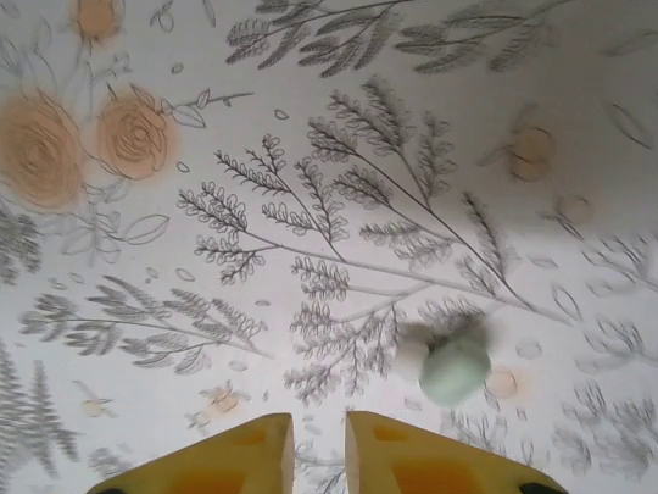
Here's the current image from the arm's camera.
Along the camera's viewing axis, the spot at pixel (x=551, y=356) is 5.4 in out.
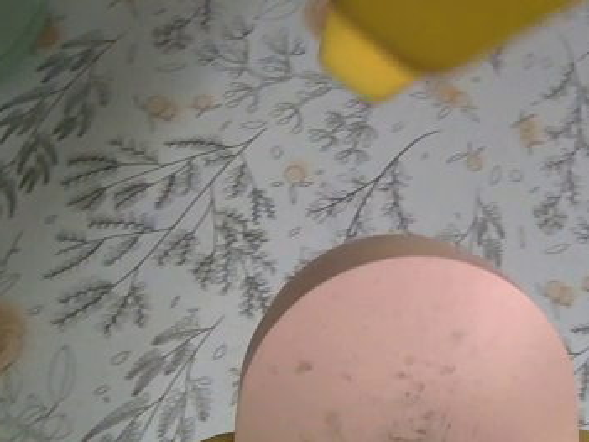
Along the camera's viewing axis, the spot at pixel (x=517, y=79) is 13.5 in out.
